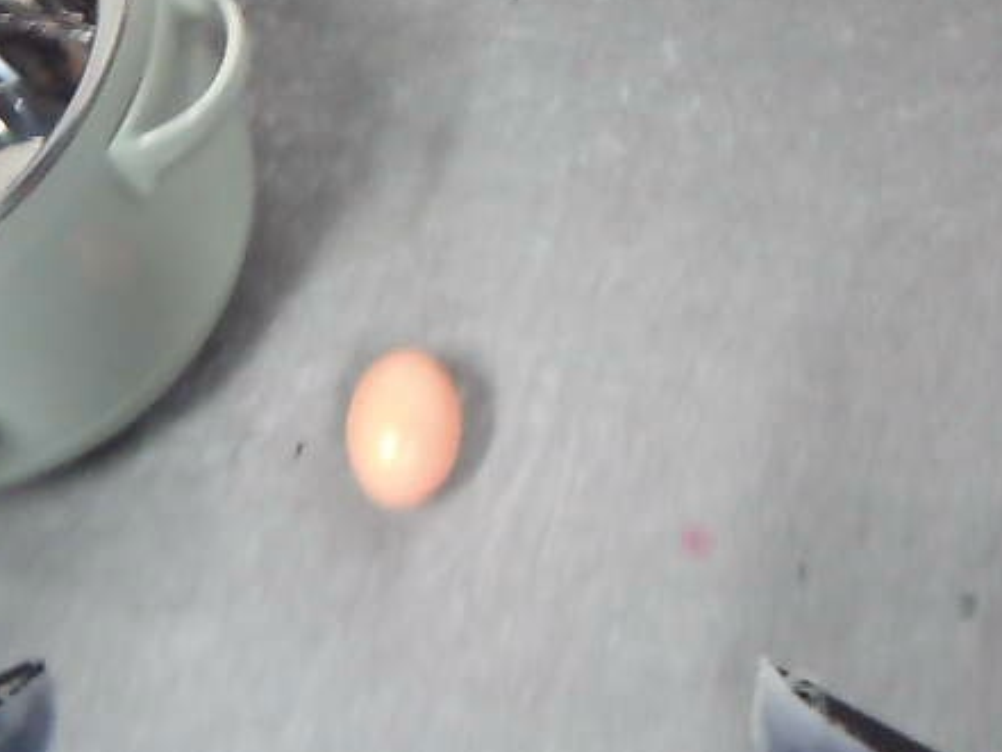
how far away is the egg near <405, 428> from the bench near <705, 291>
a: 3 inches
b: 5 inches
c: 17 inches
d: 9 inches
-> b
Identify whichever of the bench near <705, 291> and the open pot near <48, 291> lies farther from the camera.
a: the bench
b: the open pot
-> a
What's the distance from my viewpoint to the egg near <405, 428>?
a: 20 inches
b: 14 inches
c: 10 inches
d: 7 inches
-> b
